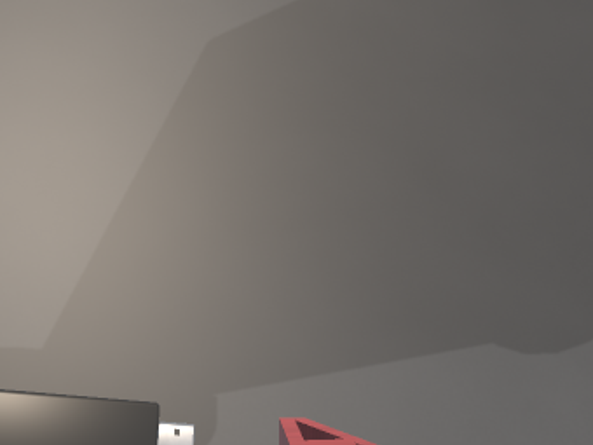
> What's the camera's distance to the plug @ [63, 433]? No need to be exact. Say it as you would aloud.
fourteen centimetres
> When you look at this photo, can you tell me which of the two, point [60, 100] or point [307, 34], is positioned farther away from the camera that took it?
point [307, 34]
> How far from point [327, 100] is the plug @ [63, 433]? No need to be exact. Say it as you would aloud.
twelve centimetres
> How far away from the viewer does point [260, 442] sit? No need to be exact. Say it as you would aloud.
fifteen centimetres
